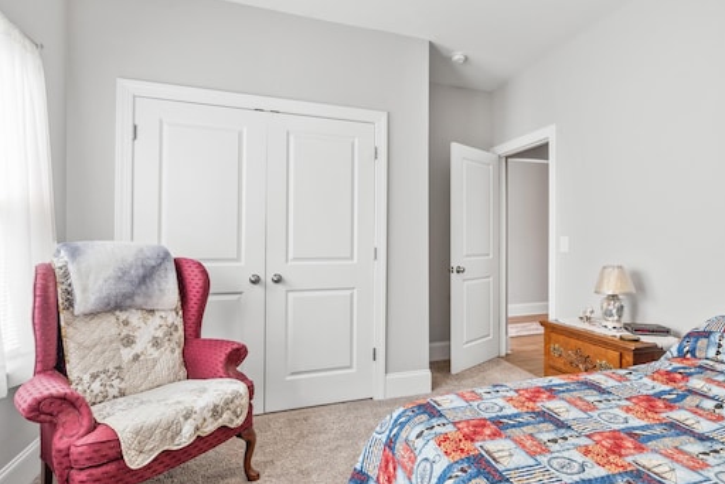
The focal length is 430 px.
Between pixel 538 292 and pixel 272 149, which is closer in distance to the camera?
pixel 272 149

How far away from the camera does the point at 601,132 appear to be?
2801 mm

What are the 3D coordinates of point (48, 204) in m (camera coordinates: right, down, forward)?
(-1.48, -0.18, 2.17)

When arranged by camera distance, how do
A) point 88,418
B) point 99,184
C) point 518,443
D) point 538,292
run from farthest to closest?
point 538,292
point 99,184
point 88,418
point 518,443

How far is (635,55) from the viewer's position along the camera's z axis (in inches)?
100

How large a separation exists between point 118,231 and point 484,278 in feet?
9.18

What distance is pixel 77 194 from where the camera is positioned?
99.9 inches

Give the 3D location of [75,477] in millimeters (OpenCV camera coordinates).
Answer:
(-945, 783, 1501)

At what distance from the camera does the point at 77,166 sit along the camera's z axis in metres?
2.54

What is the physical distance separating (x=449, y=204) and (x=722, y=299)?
2218 millimetres

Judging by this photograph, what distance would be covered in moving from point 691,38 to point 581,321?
5.61 feet

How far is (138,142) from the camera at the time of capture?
2.62m

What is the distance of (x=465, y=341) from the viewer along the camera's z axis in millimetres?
3569

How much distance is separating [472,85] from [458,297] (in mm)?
2019

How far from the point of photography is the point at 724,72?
206cm

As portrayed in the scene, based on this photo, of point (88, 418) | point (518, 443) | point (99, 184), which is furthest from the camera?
point (99, 184)

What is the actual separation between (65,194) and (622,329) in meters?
3.20

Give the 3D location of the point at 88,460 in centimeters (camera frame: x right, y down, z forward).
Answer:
(-90, 73, 150)

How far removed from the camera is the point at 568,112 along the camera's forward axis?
122 inches

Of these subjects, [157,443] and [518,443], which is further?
[157,443]

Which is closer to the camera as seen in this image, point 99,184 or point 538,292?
point 99,184

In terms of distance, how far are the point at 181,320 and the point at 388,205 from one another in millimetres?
1512

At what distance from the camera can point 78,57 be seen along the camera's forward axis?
2558mm
